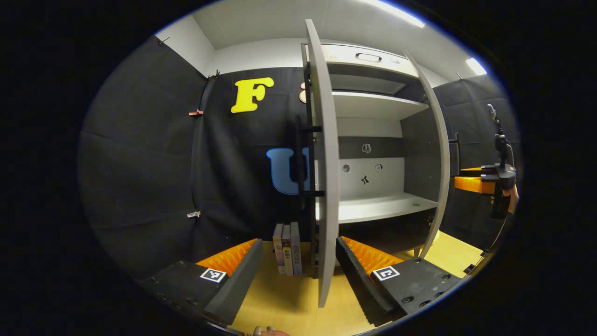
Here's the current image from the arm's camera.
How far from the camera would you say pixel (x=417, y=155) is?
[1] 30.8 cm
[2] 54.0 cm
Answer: [2]
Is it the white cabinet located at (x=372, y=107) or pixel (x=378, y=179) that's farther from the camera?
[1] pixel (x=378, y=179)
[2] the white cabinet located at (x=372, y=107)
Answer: [1]
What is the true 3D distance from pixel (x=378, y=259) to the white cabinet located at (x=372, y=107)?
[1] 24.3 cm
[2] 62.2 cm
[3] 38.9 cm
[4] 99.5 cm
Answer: [2]
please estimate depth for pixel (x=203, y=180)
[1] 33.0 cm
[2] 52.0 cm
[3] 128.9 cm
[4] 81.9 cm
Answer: [4]
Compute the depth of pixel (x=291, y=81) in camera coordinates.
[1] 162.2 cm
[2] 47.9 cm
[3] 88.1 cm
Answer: [3]
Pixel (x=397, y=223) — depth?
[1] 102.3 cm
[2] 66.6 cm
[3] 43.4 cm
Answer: [2]
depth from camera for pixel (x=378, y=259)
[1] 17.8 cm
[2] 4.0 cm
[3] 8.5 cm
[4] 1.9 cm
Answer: [3]
